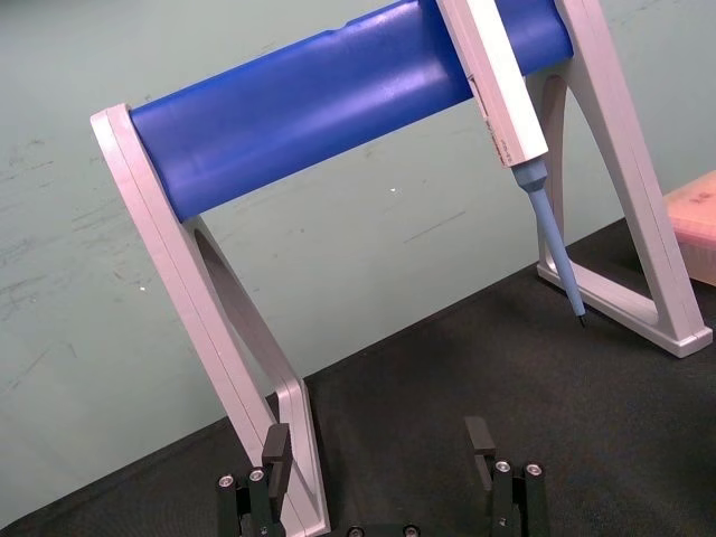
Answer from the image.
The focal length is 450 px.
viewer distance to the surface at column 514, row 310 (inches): 15.1
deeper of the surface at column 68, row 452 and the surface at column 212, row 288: surface at column 68, row 452
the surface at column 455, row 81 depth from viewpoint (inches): 10.4
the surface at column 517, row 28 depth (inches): 10.2
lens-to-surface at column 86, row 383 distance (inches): 26.3
